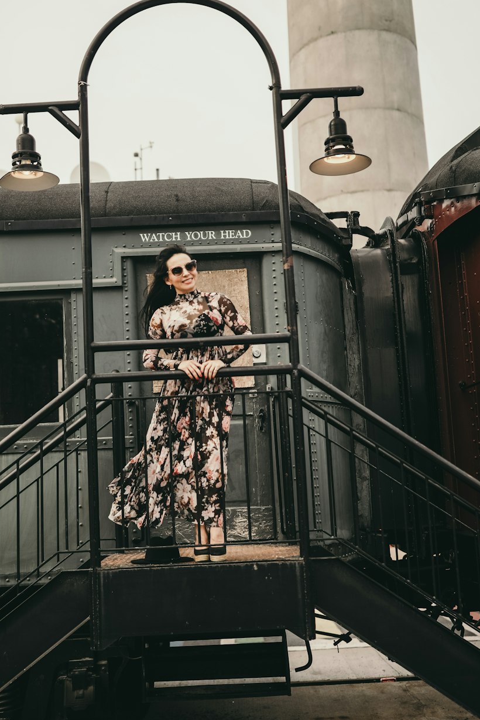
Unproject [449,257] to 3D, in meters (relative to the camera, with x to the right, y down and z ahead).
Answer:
(1.60, -0.78, 5.63)

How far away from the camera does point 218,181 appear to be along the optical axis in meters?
5.30

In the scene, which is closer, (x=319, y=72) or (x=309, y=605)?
(x=309, y=605)

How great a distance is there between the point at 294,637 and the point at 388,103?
40.2 feet

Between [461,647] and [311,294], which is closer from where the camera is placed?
[461,647]

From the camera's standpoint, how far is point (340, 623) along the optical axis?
3847 mm

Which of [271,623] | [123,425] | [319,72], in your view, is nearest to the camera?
[271,623]

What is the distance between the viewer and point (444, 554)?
17.9 feet

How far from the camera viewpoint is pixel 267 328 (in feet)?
16.7

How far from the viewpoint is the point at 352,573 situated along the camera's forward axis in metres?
3.83

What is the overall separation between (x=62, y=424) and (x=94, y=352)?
774 mm

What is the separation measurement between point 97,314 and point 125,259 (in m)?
0.42

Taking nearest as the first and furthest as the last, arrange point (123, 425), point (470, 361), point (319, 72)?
point (123, 425), point (470, 361), point (319, 72)

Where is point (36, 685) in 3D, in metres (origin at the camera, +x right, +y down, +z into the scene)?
(-1.31, 2.09, 4.69)

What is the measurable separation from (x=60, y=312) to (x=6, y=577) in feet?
5.80

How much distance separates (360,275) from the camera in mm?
5731

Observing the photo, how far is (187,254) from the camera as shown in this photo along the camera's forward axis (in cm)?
419

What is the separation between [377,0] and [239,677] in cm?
1609

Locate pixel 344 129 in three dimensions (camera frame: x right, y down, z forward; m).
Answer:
(0.62, -1.38, 4.43)

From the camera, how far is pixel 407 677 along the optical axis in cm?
639

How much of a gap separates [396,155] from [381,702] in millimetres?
12794

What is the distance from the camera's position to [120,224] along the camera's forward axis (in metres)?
5.05

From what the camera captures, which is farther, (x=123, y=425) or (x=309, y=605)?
(x=123, y=425)
